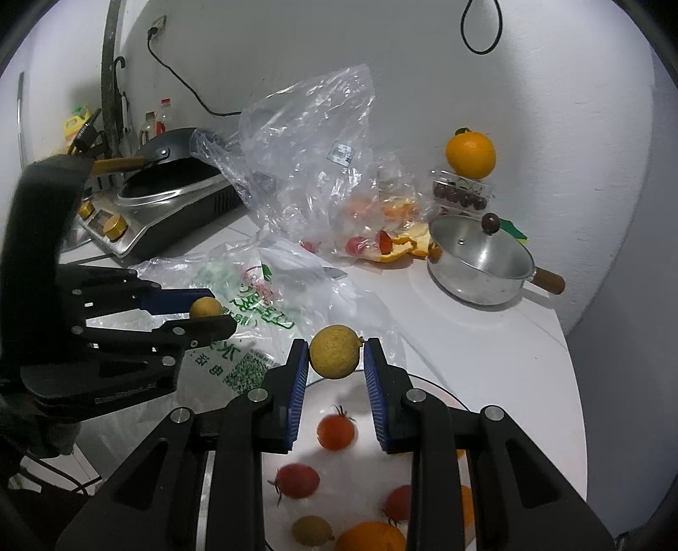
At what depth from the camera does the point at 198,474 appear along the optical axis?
51mm

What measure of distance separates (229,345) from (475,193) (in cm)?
46.0

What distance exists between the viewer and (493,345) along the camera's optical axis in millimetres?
263

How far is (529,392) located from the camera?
20.7 cm

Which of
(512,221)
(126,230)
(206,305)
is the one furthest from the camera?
(512,221)

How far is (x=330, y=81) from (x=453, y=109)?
31.4 cm

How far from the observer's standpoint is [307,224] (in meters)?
0.340

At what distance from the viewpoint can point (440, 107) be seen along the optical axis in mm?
435

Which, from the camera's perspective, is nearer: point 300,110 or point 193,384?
point 193,384

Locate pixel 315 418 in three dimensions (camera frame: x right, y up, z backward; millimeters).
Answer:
(-15, -110, -181)

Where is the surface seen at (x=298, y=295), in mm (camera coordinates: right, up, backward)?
(-40, -20, -281)

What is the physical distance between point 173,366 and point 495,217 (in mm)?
364

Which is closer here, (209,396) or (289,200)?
(209,396)

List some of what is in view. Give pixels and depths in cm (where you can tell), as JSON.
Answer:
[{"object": "yellow fruit", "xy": [311, 529]}, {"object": "orange", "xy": [370, 536]}, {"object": "white plate", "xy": [313, 394], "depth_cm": 18.4}, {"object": "steel pot", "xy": [479, 259], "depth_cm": 35.2}, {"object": "berry box", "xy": [461, 192], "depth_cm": 42.7}, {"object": "pan", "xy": [175, 145], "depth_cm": 42.5}]

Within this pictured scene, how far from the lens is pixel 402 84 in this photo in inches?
17.04

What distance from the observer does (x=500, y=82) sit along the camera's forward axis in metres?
0.345

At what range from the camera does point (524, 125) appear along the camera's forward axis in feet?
1.240

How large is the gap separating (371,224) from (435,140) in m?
0.305
